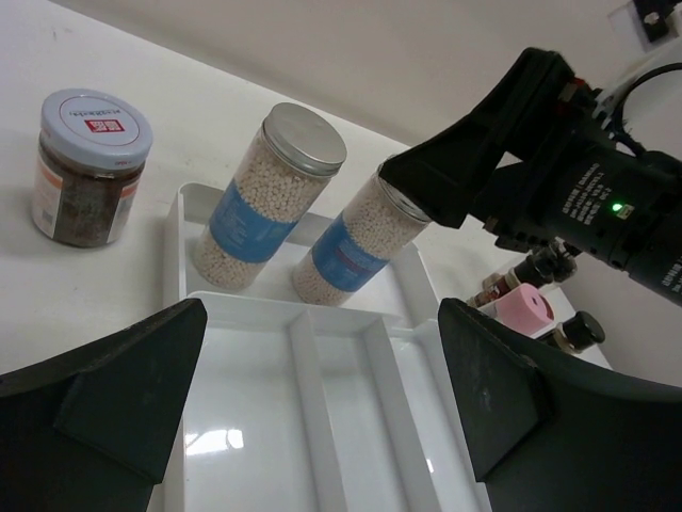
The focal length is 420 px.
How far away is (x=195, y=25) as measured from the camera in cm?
54.4

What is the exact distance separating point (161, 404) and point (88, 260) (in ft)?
0.745

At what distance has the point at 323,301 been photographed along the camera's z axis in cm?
37.7

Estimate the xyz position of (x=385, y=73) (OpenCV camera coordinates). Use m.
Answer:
(0.084, -0.305, 0.667)

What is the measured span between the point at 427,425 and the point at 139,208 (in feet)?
1.041

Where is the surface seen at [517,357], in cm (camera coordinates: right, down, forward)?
(3.9, 2.0, 8.8)

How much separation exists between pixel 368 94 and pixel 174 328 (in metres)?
0.652

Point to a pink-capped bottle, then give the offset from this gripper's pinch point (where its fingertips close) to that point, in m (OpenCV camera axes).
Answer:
[522, 308], offset (0.188, 0.029, 0.250)

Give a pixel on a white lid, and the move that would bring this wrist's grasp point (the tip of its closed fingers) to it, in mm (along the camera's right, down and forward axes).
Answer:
(96, 130), offset (-138, -96, 99)

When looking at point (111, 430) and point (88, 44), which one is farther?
point (88, 44)

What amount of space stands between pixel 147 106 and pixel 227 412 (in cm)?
33.1

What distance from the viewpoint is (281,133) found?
9.93 inches

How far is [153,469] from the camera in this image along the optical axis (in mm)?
111

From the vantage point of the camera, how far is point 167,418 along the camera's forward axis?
119 mm

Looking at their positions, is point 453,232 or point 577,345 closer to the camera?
point 577,345

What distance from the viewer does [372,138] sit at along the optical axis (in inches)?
27.48

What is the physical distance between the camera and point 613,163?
0.215m

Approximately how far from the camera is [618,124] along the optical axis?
0.238 metres

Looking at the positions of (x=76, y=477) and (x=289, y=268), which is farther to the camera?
(x=289, y=268)
